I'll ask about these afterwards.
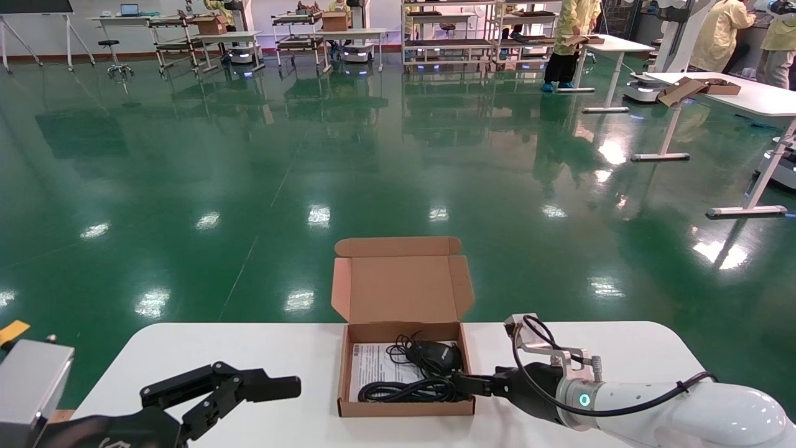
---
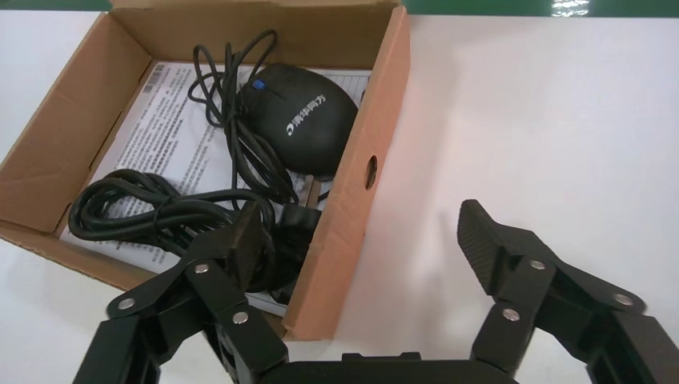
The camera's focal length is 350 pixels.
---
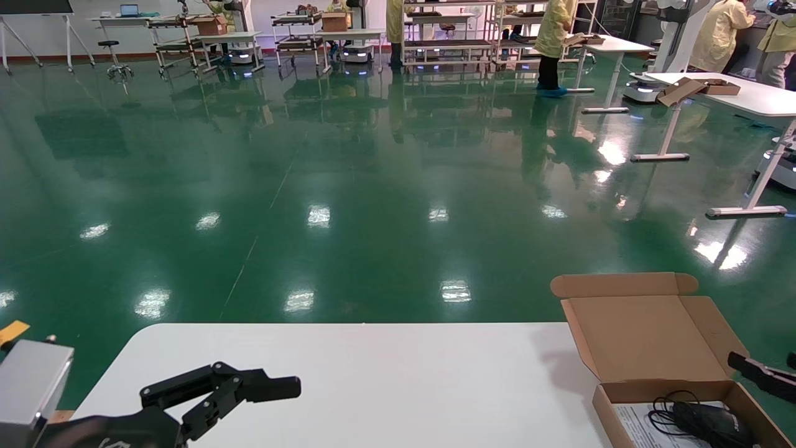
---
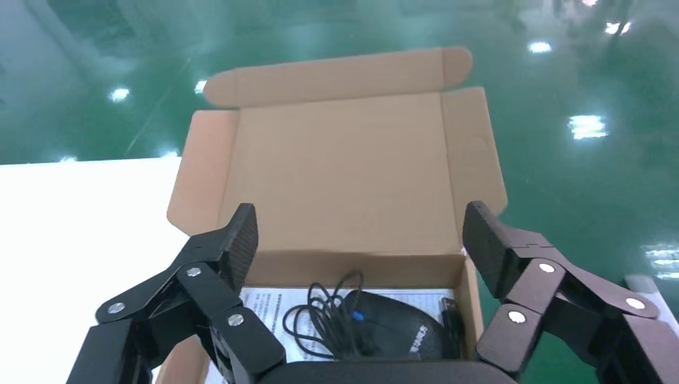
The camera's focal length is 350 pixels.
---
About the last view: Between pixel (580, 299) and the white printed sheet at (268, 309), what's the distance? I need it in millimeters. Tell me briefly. Close to 285 mm.
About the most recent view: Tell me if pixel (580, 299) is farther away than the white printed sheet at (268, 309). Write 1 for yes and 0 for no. 0
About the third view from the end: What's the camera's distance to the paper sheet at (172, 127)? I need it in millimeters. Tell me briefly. Approximately 261 mm.
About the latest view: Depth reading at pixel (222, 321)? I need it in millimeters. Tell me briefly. Roughly 83 mm.
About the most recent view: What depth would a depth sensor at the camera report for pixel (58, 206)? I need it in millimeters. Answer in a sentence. It's 476 mm away.
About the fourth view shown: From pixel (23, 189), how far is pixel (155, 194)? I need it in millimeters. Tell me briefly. ~229 mm
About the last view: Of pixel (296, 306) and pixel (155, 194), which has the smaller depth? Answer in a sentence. Pixel (296, 306) is closest.
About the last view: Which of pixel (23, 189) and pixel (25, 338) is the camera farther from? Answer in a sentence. My answer is pixel (23, 189).
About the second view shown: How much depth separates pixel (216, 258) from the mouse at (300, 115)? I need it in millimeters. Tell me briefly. Just about 77 mm.
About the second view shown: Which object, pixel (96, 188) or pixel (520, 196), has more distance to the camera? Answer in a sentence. Pixel (96, 188) is further away.
